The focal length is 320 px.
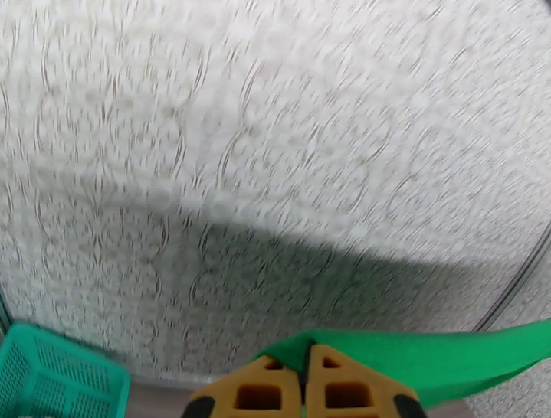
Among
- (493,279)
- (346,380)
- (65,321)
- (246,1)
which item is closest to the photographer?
(346,380)

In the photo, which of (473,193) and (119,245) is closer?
(119,245)

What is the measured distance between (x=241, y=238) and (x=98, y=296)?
242 mm

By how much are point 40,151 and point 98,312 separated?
26.9 centimetres

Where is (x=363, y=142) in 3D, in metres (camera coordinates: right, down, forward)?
(0.107, -0.081, 0.378)

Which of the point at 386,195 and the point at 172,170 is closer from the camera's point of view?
the point at 172,170

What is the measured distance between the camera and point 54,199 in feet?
1.059

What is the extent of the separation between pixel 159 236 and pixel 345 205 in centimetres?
24.5

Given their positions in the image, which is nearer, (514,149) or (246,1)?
(246,1)

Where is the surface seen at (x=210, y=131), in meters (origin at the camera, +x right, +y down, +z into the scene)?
(-0.070, -0.082, 0.332)

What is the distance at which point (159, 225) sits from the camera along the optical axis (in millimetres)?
377

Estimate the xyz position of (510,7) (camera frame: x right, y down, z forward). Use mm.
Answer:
(349, -308, 298)

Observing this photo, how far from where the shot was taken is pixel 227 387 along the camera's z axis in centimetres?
6.5

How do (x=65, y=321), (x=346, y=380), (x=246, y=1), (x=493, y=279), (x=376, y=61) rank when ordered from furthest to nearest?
(x=493, y=279) > (x=65, y=321) > (x=376, y=61) > (x=246, y=1) > (x=346, y=380)

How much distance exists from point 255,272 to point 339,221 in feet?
0.448

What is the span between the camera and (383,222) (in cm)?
45.4

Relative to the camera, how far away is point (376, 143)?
1.254 feet

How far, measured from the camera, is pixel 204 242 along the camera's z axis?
0.404 meters

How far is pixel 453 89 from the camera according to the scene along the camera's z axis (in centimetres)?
35.9

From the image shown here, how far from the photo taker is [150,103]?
0.982 feet

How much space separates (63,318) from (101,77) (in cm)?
39.0

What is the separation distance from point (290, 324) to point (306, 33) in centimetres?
44.3

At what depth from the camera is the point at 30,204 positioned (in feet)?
1.038
